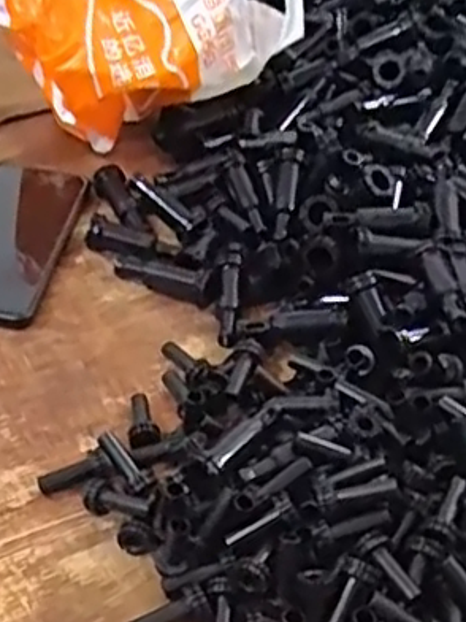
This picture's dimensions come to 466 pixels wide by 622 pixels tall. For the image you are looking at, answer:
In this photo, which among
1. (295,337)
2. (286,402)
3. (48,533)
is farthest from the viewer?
(295,337)

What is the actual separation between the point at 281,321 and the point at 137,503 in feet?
0.510

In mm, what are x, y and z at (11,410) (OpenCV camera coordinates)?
(-126, 57, 494)

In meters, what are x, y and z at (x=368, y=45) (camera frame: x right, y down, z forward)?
(0.105, -0.207, 0.735)

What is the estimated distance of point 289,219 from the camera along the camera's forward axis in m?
0.604

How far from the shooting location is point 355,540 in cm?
41.8

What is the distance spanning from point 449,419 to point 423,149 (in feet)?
0.749

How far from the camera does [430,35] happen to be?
0.741 metres

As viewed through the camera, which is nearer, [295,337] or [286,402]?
[286,402]

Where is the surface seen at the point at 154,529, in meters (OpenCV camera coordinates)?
(-0.039, 0.110, 0.434)

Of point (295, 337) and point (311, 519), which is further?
point (295, 337)

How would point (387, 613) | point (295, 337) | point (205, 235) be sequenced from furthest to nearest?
point (205, 235) → point (295, 337) → point (387, 613)

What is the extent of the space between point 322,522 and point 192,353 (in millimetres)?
161

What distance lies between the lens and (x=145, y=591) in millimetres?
420

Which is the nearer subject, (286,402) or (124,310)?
(286,402)

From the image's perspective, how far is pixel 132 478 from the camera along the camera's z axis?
1.470 ft

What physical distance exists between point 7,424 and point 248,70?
0.327m

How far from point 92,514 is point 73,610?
5.5 centimetres

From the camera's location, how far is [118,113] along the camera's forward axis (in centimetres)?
67.1

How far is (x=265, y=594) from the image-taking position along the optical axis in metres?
0.405

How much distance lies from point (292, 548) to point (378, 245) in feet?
0.716

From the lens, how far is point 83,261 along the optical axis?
59.6cm

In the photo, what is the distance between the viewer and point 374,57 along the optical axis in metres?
0.719
